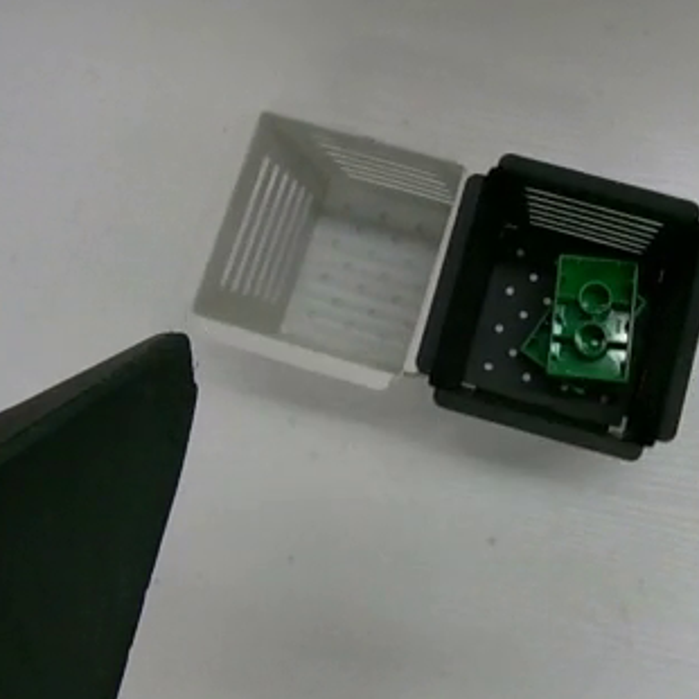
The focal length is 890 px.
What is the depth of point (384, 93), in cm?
41.7
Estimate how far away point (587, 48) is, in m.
0.414
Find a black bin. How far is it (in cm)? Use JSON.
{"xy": [528, 215], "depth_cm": 35.1}
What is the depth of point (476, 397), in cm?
29.1
